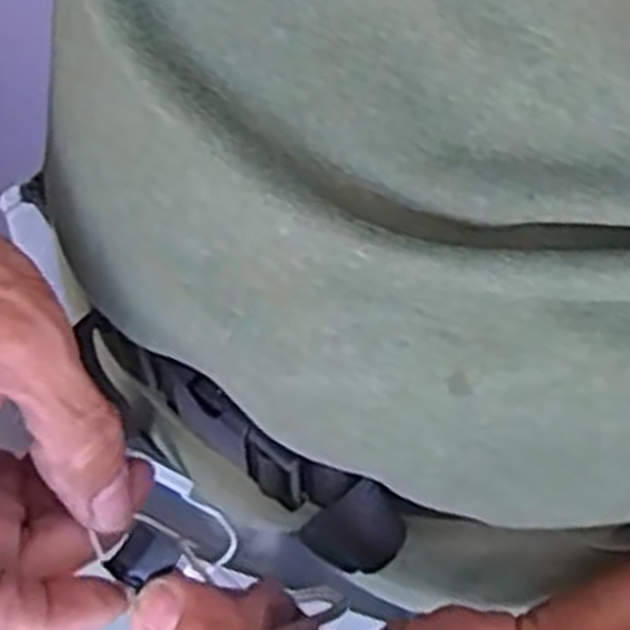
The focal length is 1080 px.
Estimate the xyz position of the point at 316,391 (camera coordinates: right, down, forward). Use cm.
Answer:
(0.0, 2.0, 28.6)

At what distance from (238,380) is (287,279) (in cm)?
3.4

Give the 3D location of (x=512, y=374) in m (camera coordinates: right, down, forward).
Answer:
(0.048, 0.014, 0.269)

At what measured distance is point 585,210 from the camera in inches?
9.71

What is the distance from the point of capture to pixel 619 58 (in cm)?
23.4

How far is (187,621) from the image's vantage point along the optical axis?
0.959 ft

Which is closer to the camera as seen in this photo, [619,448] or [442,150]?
[442,150]

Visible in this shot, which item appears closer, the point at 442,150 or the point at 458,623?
the point at 442,150

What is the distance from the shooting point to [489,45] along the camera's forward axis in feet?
0.804

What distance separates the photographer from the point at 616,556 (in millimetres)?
333

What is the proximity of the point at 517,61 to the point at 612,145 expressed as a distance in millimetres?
29

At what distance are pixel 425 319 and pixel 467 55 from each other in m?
0.064

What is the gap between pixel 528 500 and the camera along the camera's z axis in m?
0.296

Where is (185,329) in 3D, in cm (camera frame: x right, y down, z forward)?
(-3.6, 0.4, 30.0)

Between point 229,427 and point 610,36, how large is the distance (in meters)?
0.153

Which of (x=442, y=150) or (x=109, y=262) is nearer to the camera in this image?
(x=442, y=150)

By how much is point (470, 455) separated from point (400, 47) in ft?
0.345

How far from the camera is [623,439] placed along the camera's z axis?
28.4cm

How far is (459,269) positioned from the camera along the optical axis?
0.246 meters

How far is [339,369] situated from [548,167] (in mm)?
73

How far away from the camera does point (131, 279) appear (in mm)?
306
